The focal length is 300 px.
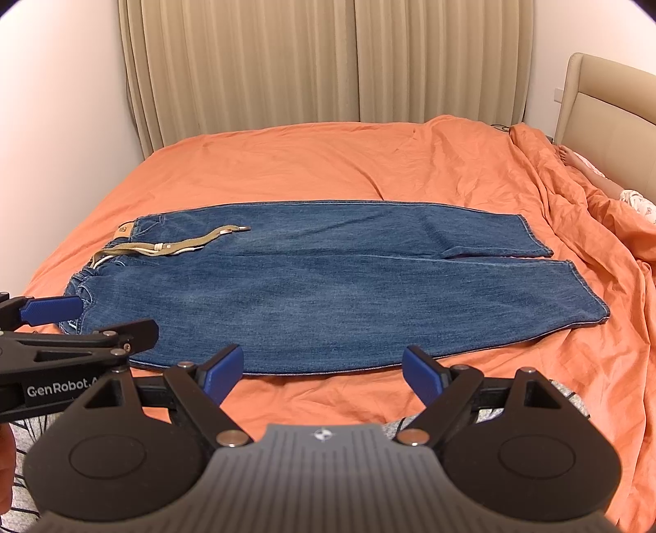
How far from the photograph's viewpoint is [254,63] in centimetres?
132.7

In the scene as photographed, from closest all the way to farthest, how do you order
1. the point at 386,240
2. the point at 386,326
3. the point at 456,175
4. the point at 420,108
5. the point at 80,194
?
1. the point at 386,326
2. the point at 386,240
3. the point at 456,175
4. the point at 80,194
5. the point at 420,108

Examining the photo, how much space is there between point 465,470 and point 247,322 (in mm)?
411

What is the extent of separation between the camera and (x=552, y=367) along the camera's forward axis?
314 millimetres

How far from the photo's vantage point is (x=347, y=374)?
0.354 metres

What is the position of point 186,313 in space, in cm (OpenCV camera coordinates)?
(-20.5, 5.4, 42.3)

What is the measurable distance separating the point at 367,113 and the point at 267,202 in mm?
1218

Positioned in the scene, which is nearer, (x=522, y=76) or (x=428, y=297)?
(x=428, y=297)

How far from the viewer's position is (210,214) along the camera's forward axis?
64.3 cm

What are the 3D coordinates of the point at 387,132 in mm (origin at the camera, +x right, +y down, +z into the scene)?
(231, -527, 1013)

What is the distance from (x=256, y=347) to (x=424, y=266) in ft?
0.959

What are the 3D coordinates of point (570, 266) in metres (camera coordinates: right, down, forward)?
(0.483, -0.020, 0.452)

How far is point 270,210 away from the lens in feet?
2.127

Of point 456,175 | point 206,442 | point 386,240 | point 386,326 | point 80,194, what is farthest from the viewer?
point 80,194

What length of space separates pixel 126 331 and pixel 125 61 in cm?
191.0

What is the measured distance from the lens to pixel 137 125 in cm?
139.2

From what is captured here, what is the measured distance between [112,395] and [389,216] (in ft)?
1.999

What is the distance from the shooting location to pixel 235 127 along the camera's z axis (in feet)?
5.025

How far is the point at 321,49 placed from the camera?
130.9 cm

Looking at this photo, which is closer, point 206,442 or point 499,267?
point 206,442

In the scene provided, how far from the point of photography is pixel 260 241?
0.567 meters

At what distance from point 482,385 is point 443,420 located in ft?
0.094

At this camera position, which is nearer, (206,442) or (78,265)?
(206,442)
